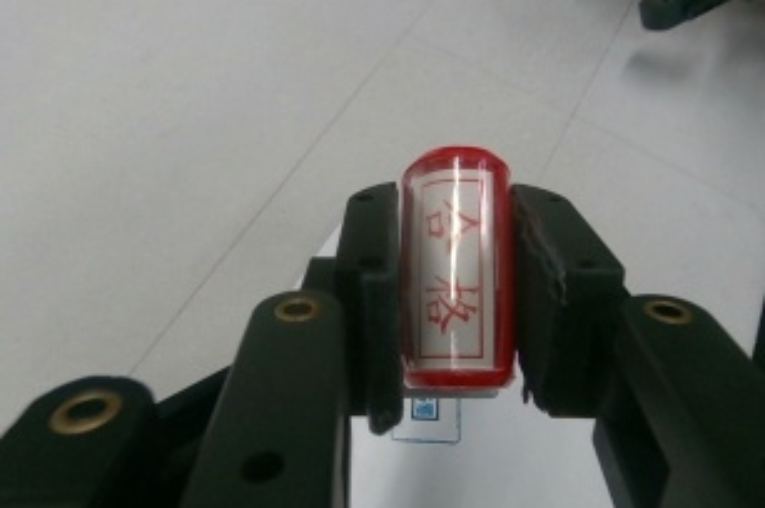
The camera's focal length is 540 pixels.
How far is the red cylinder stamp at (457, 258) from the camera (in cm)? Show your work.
Actual size: about 4.7 cm
Opposite edges: (457, 148), (457, 389)
Size in pixels = 389 - 148 = 241 px
Depth = focal length * actual size / size in pixels = 540 * 4.7 / 241 = 10.5 cm
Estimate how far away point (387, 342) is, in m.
0.087
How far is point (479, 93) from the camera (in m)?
0.256
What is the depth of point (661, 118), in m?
0.268
